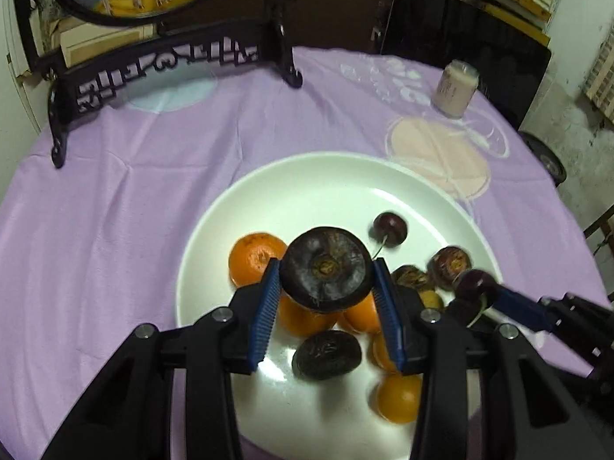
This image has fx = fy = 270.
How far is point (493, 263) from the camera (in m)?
0.205
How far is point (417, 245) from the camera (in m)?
0.234
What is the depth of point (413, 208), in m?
0.251
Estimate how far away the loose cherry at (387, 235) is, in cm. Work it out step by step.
Physical size: about 3.1 cm
Opposite edges: (378, 215), (394, 248)
Size in the image = sqrt((394 - 378)^2 + (248 - 215)^2) = 37 px
Distance = focal length * physical size / size in the image = 270 * 3.1 / 37 = 22.6 cm
